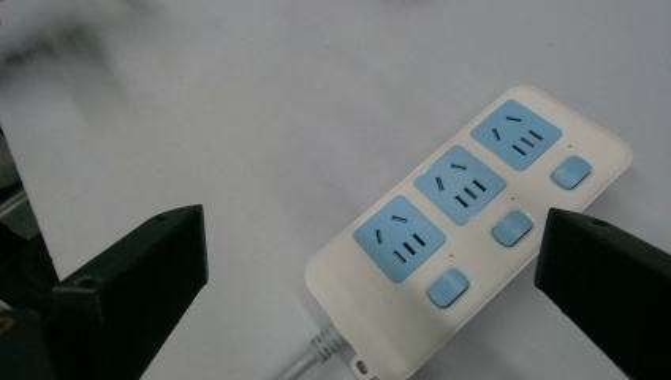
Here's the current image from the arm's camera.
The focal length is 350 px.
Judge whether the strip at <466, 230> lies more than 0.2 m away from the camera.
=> Nope
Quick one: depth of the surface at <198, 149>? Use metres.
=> 0.26
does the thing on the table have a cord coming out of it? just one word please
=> yes
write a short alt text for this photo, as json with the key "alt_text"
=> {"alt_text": "a white power strip with blue sockets and switches on a pale surface, with black gripper fingers at either side"}
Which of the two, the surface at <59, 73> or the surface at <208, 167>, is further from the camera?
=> surface at <59, 73>
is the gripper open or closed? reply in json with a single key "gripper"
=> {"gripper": "open"}
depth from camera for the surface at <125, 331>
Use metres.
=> 0.06
